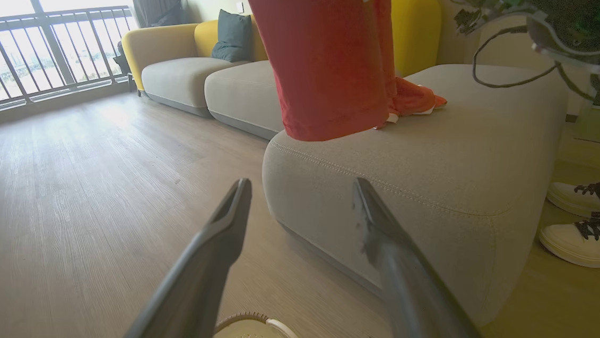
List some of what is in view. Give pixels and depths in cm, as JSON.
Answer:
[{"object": "seat", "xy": [422, 183], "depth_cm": 41.0}]

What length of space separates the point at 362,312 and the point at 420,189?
0.344 m

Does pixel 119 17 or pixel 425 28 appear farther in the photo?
pixel 119 17

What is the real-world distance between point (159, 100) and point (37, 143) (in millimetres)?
828

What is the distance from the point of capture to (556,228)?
684mm

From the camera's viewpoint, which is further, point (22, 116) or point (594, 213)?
point (22, 116)

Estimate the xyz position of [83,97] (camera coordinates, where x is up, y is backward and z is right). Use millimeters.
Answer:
(728, -2605, -2217)

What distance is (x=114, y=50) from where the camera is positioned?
269.4cm

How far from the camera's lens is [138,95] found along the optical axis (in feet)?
8.589

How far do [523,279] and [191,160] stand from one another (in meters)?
1.316

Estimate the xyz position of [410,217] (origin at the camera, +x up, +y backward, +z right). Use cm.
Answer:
(-7.5, -40.4, 17.3)

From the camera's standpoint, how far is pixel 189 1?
248.9 cm

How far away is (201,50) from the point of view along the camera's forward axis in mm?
2244

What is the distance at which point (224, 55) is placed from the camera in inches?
71.46

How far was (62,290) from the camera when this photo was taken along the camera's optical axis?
2.291ft

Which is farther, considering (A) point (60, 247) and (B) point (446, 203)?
(A) point (60, 247)

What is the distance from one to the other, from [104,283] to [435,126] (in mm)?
919

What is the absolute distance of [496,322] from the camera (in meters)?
0.542
